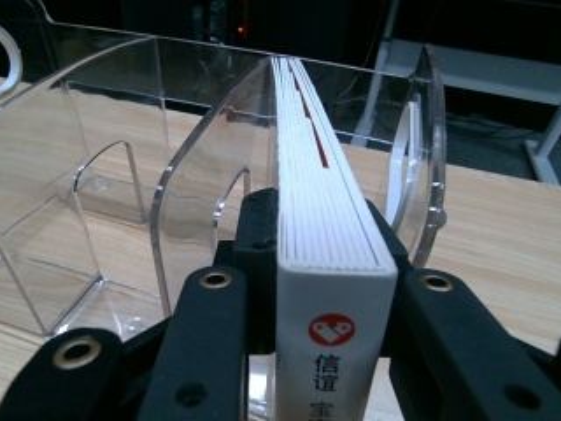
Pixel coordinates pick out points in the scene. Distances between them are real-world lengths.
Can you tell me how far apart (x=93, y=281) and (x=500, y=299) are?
261mm

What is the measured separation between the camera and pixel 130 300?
231 mm

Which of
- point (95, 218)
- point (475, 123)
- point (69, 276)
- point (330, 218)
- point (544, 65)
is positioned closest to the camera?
point (330, 218)

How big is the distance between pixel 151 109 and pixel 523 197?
31.8cm

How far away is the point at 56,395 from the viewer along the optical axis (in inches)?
1.98

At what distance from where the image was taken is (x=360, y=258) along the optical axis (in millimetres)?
65

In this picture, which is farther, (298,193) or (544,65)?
(544,65)

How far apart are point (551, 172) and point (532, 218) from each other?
146.7cm

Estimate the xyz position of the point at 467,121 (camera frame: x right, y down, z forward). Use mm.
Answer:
(894, -425, 1839)

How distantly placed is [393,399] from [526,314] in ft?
0.37

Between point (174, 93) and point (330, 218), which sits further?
point (174, 93)

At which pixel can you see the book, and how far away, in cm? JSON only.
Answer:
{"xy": [332, 253], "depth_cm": 6.5}

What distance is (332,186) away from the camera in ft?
0.28

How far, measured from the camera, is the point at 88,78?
0.20m

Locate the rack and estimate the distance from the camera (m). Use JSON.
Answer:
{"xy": [58, 202], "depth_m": 0.190}

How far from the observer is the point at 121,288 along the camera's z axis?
237 millimetres

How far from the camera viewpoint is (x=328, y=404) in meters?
0.08

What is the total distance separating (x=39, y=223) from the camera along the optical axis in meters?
0.18

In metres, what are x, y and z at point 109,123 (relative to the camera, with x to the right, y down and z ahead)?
(-0.099, -0.050, 0.218)
